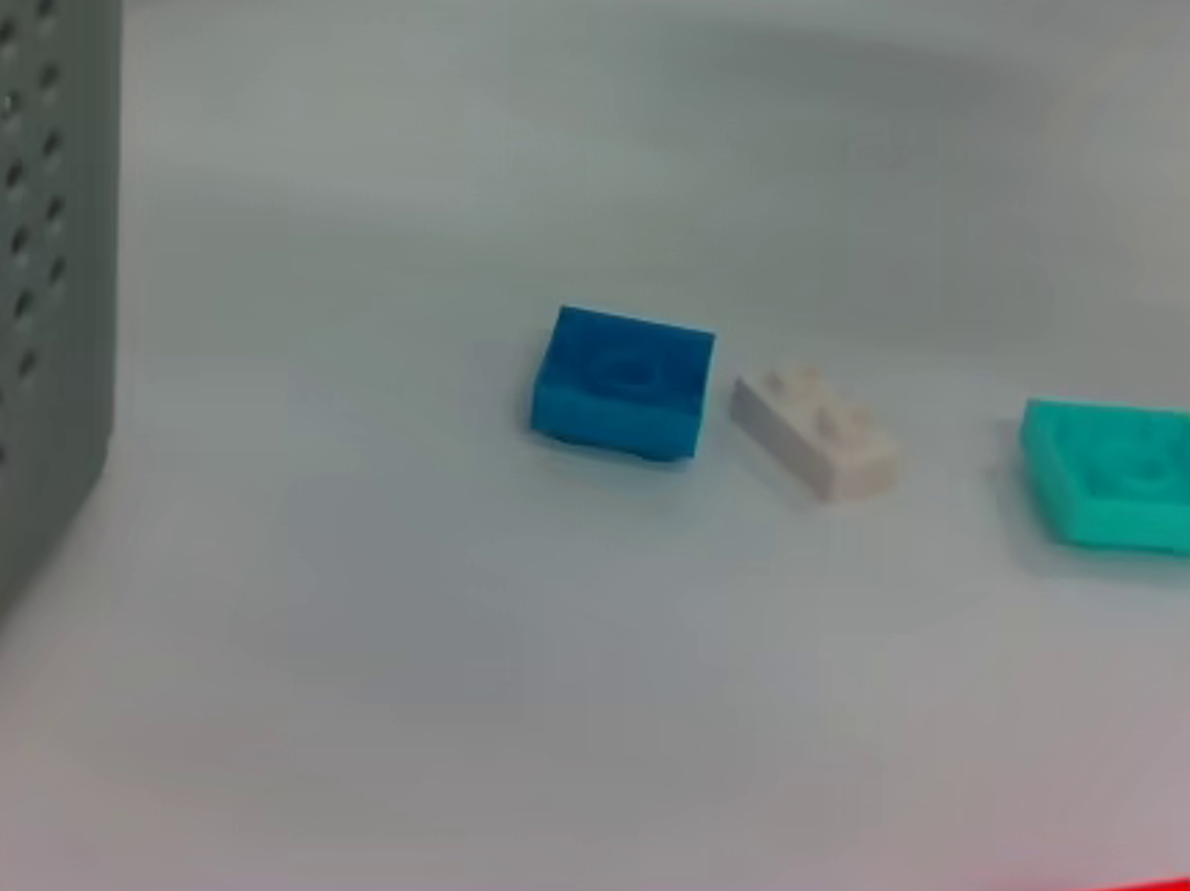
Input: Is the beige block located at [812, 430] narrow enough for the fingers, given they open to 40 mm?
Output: yes
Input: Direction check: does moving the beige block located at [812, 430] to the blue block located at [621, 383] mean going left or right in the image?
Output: left
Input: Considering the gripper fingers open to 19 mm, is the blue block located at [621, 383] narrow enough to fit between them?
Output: no
